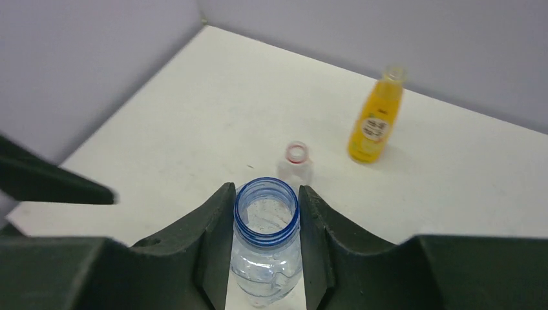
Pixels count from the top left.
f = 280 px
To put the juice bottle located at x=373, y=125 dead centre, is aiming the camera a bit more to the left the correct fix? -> No
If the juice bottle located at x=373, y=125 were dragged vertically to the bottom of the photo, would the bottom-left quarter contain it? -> No
